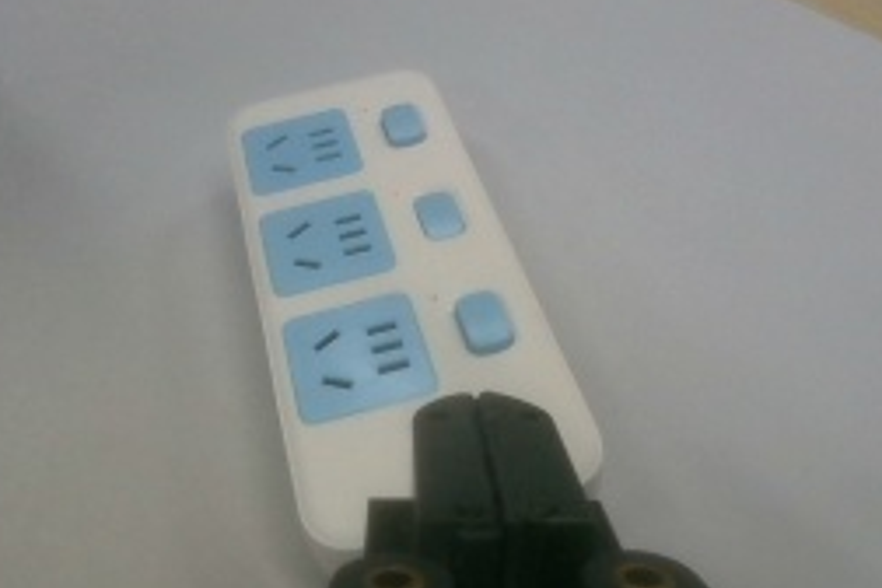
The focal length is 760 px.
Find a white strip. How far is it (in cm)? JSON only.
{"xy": [369, 285], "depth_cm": 20.4}
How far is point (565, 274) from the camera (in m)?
0.247
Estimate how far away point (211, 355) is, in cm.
23.1
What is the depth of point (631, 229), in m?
0.258
